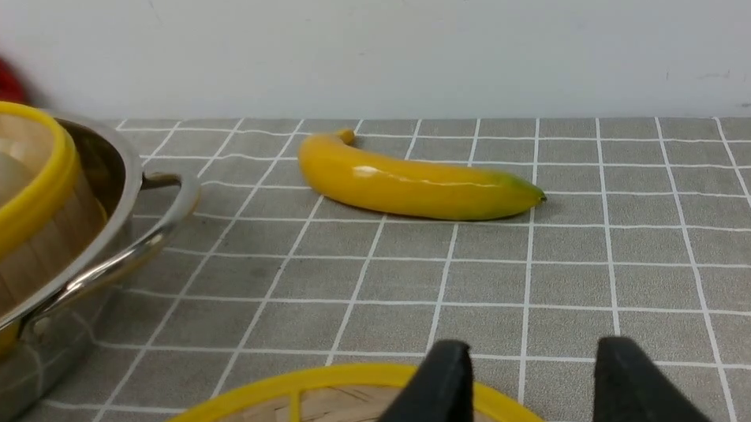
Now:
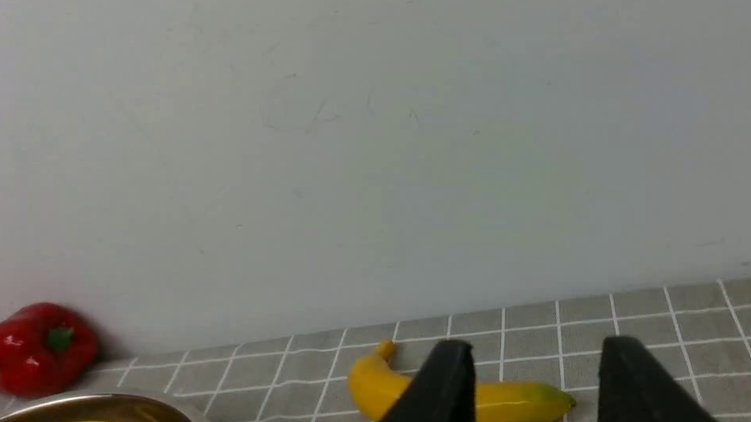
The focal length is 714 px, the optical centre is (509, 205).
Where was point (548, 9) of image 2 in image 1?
out of view
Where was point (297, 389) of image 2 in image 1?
[241, 162]
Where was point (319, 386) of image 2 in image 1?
[267, 163]
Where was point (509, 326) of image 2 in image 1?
[482, 135]
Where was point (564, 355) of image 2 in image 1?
[539, 164]
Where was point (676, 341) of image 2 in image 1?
[662, 163]
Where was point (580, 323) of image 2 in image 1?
[561, 139]
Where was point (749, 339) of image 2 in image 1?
[740, 168]
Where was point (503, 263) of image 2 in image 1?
[485, 65]
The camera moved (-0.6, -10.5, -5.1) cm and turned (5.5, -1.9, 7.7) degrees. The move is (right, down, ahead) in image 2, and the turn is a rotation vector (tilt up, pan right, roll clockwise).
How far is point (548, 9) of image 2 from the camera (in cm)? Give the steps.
Match in image 1: out of view, so can't triangulate
Depth by eye ≈ 52.0 cm
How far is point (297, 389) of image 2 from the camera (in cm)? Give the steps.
Match in image 1: (241, 162)
Lens distortion: small
Without the rotation = (241, 162) rotated by (-5.5, 1.9, -7.7) degrees = (269, 265)
Disparity in y = 265 - 389 = -124 px
Pixels from centre = 265 - 205 = 60 px
Depth = (focal length * move down - pixels from centre * move ahead) / disparity = (714 * (-10.5) - 60 * (-5.1)) / (-124) = (-7497 - (-306)) / (-124) = -7191 / (-124) = 58.0 cm
